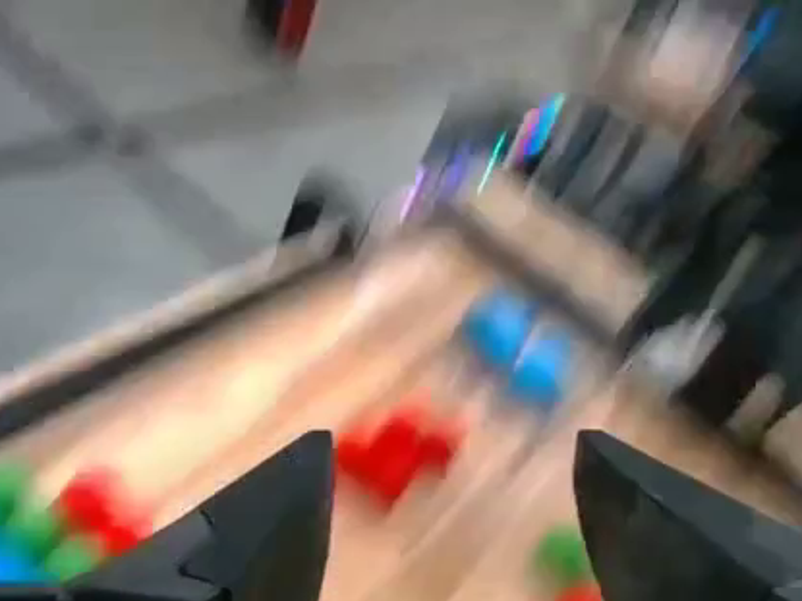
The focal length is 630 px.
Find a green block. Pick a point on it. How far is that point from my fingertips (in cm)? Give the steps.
Where the fingertips would meet: pixel (462, 462), depth ≈ 11.0 cm
Green block: pixel (561, 559), depth ≈ 47.8 cm
Forward = object depth - fingertip depth = 47.8 - 11.0 = 36.8 cm
Right of the fingertips ≈ 11.0 cm
Down from the fingertips ≈ 13.9 cm
Total distance = √(forward² + right² + down²) = √(36.8² + 11.0² + 13.9²) = 40.8 cm
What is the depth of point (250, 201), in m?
2.052
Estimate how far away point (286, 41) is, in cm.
280.0
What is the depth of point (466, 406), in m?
0.557
